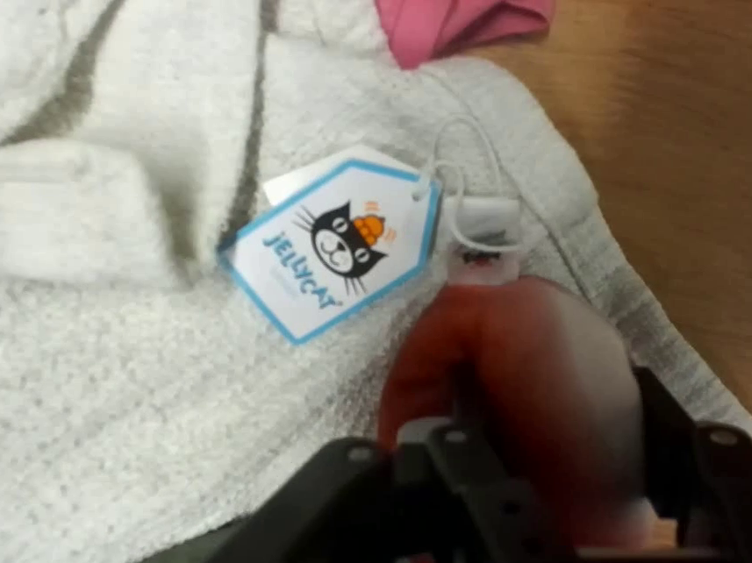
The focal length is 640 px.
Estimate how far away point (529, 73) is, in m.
0.18
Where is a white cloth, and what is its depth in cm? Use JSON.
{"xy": [135, 394], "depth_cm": 15.6}
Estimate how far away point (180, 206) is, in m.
0.14
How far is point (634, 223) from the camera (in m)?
0.19
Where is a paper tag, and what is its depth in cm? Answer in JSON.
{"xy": [332, 255], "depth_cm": 15.6}
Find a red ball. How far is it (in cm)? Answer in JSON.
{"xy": [533, 367], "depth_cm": 14.2}
